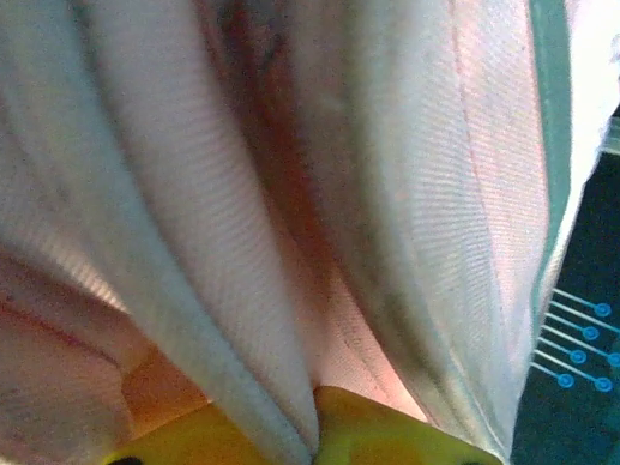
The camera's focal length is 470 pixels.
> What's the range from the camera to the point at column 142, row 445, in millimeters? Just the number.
65
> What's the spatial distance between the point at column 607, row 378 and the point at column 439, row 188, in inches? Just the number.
26.8
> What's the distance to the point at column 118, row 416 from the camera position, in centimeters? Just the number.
6.9
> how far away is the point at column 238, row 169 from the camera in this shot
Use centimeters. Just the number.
6.1
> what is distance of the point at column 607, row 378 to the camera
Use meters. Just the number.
0.615
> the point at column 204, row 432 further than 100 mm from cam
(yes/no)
no
